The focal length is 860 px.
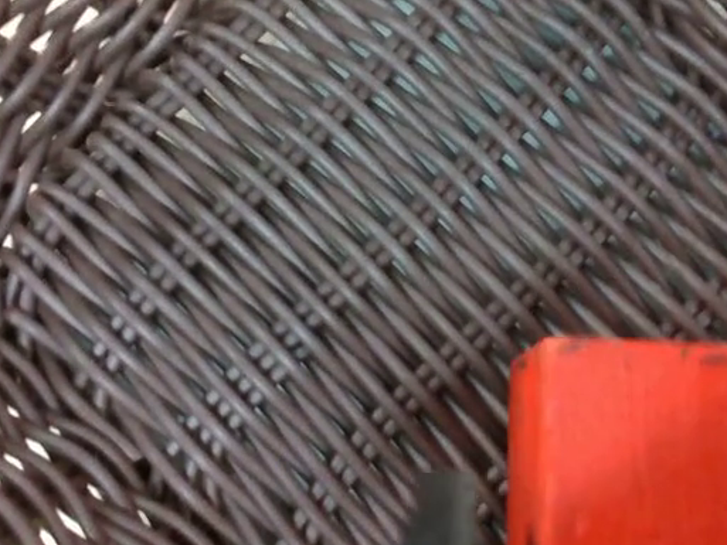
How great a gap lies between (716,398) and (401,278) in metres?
0.07

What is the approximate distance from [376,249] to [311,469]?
4.1 cm

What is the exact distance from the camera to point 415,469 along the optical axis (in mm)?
150

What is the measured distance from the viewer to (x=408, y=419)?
5.97 inches

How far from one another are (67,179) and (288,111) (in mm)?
43

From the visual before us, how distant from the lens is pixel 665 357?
0.10 m

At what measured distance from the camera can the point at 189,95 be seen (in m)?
0.16

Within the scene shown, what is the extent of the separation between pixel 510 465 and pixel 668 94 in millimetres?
74

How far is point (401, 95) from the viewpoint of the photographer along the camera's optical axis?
0.16 metres

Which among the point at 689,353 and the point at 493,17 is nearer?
the point at 689,353

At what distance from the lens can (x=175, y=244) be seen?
16.1 centimetres

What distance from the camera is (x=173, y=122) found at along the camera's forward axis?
165 millimetres

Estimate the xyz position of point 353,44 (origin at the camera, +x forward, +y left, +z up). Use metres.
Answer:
(0.165, 0.002, 0.043)

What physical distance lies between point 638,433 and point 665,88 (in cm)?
8.2

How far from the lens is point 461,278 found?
156 millimetres

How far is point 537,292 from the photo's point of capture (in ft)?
0.50

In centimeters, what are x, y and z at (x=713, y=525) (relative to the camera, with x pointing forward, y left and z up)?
(9.8, -4.0, -2.9)

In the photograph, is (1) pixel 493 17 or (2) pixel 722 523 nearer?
(2) pixel 722 523

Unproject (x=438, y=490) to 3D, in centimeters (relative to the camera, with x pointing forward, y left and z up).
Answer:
(10.7, -0.9, -2.7)

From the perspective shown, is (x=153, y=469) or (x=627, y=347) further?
(x=153, y=469)

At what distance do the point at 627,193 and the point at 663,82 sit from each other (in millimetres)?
22
